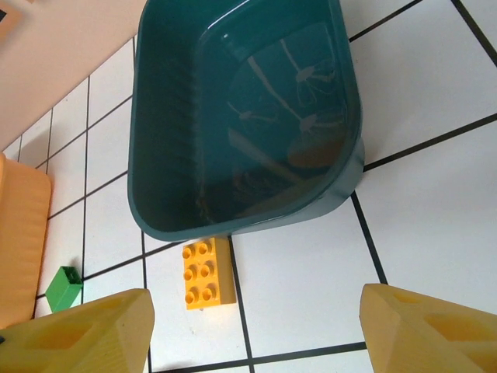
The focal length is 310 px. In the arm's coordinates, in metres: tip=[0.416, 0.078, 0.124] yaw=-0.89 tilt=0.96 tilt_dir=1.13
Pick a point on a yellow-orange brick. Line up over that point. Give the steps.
Yellow-orange brick: at (206, 272)
Going straight down, the gripper lands at: (355, 304)
Gap right in the image ≈ -0.098 m
Gap up in the image ≈ 0.024 m
Image right, in the arm's axes = (cos(yaw), sin(yaw)) = (cos(-0.89), sin(-0.89)) = (0.629, -0.777)
Image up, in the arm's axes = (-sin(yaw), cos(yaw)) = (0.777, 0.629)
Move = gap right · image right + gap up · image up = -0.098 · (0.629, -0.777) + 0.024 · (0.777, 0.629) = (-0.043, 0.091) m
Target = tip + move = (0.416, 0.078) + (-0.043, 0.091) = (0.373, 0.169) m
Distance to move = √((-0.043)² + 0.091²) = 0.101 m
Lined up before moving (within 0.02 m)? 0.101 ≥ 0.02, so no
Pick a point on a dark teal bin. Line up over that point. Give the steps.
Dark teal bin: at (240, 116)
Going straight down, the gripper lands at: (355, 304)
Gap right in the image ≈ -0.073 m
Gap up in the image ≈ 0.153 m
Image right, in the arm's axes = (cos(yaw), sin(yaw)) = (cos(-0.89), sin(-0.89)) = (0.629, -0.777)
Image up, in the arm's axes = (-sin(yaw), cos(yaw)) = (0.777, 0.629)
Move = gap right · image right + gap up · image up = -0.073 · (0.629, -0.777) + 0.153 · (0.777, 0.629) = (0.073, 0.153) m
Target = tip + move = (0.416, 0.078) + (0.073, 0.153) = (0.489, 0.231) m
Distance to move = √(0.073² + 0.153²) = 0.170 m
Lined up before moving (within 0.02 m)? 0.170 ≥ 0.02, so no
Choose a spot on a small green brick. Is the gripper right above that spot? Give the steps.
Small green brick: at (64, 287)
Going straight down, the gripper lands at: (355, 304)
Gap right in the image ≈ -0.297 m
Gap up in the image ≈ 0.021 m
Image right, in the arm's axes = (cos(yaw), sin(yaw)) = (cos(-0.89), sin(-0.89)) = (0.629, -0.777)
Image up, in the arm's axes = (-sin(yaw), cos(yaw)) = (0.777, 0.629)
Move = gap right · image right + gap up · image up = -0.297 · (0.629, -0.777) + 0.021 · (0.777, 0.629) = (-0.170, 0.244) m
Target = tip + move = (0.416, 0.078) + (-0.170, 0.244) = (0.246, 0.322) m
Distance to move = √((-0.170)² + 0.244²) = 0.297 m
Lined up (within 0.02 m)? 0.297 ≥ 0.02, so no
